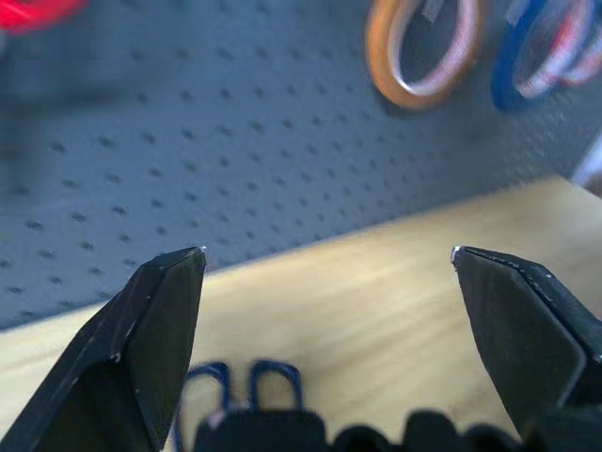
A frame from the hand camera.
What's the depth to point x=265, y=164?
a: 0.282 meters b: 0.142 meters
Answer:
a
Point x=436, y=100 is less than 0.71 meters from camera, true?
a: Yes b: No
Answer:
a
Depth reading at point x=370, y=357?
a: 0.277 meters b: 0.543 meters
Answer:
a
